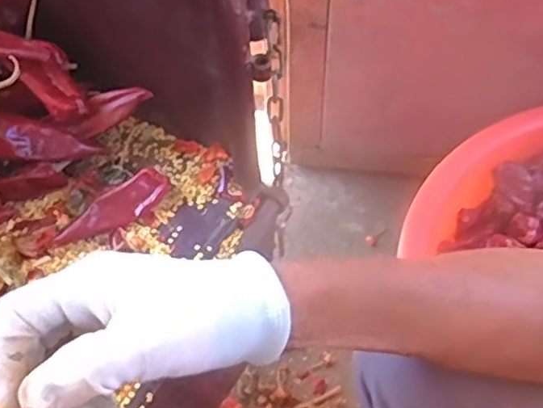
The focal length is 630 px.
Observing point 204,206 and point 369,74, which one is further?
point 369,74

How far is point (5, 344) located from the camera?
10.34 inches

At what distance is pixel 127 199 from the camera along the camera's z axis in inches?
16.89

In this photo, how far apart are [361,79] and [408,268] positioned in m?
0.568

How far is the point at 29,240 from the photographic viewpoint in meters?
0.414

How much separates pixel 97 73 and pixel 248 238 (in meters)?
0.182

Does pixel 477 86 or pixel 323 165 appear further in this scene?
pixel 323 165

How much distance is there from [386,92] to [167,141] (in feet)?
1.561

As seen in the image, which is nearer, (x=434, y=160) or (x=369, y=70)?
(x=369, y=70)

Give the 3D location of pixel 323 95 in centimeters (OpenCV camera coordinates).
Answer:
(7.2, -15.2, 89.3)

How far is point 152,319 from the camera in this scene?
10.69 inches

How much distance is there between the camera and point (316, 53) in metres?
0.838

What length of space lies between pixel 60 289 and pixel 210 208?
177mm

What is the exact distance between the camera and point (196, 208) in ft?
1.440

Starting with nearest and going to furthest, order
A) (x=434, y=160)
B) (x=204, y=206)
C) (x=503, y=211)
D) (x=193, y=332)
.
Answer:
(x=193, y=332) → (x=204, y=206) → (x=503, y=211) → (x=434, y=160)

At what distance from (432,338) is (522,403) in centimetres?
8.1

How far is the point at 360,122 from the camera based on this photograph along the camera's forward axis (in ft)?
3.053

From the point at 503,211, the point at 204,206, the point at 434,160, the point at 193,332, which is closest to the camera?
the point at 193,332

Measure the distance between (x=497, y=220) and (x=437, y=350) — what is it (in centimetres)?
46.0

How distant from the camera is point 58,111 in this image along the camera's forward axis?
42.2cm

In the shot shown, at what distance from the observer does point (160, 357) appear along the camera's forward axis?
10.44 inches

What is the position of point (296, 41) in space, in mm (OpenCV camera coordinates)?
(31, -213, 829)

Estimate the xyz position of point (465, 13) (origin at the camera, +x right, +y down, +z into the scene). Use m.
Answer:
(0.224, -0.222, 0.750)
